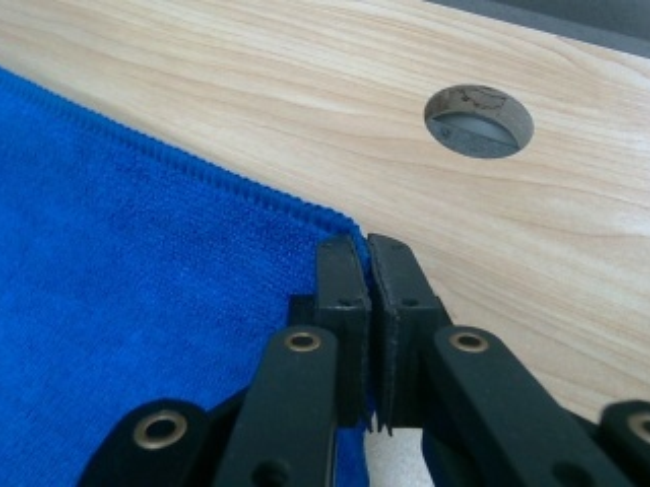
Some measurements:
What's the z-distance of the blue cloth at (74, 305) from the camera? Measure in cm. 15.1 centimeters.
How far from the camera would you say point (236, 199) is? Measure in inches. 6.2 inches.
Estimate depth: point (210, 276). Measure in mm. 150 millimeters.
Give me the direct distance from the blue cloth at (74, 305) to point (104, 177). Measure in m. 0.051 meters.
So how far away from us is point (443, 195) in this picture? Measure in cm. 18.2 centimeters.
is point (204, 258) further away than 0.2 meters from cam No.
